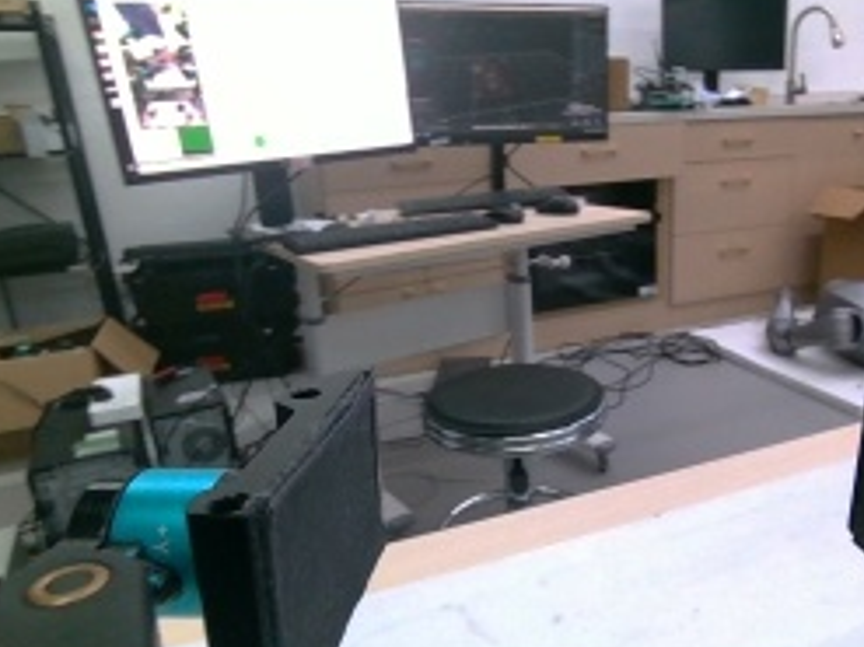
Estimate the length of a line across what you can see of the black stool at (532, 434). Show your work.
True size ≈ 23.8 cm
Edge pixels: (453, 449), (598, 423)
Size in the image = √((598 - 453)² + (449 - 423)²) = 147 px
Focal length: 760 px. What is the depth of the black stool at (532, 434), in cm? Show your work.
Depth = focal length × true size / size in the image = 760 × 23.8 / 147 = 123.0 cm
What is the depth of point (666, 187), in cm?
291.5
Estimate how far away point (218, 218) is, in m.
2.837
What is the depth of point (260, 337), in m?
2.676
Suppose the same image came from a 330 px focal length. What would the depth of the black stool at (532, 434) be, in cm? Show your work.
Depth = focal length × true size / size in the image = 330 × 23.8 / 147 = 53.4 cm
